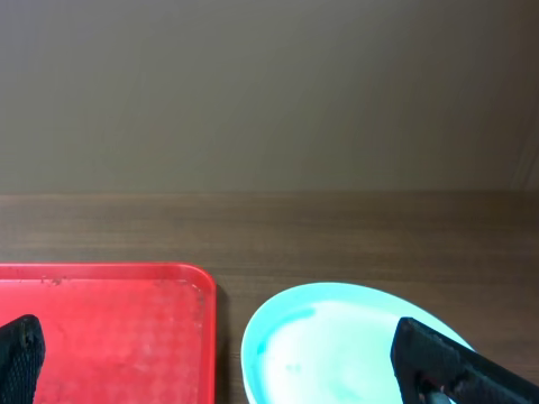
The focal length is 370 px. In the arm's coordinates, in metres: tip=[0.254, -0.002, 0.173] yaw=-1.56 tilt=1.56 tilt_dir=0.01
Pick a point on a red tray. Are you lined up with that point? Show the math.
Red tray: at (125, 313)
Spot straight below the gripper: below the image
Error right in the image ~ -0.096 m
Error up in the image ~ 0.210 m
Image right, in the arm's axes = (cos(yaw), sin(yaw)) = (cos(-1.56), sin(-1.56)) = (0.011, -1.000)
Image up, in the arm's axes = (-sin(yaw), cos(yaw)) = (1.000, 0.011)
Move = error right * image right + error up * image up = -0.096 * (0.011, -1.000) + 0.210 * (1.000, 0.011) = (0.209, 0.098) m
Goal = tip + move = (0.254, -0.002) + (0.209, 0.098) = (0.463, 0.096) m
Distance to move = sqrt(0.209**2 + 0.098**2) = 0.231 m
Lined up (within 0.02 m)? 0.231 >= 0.02, so no
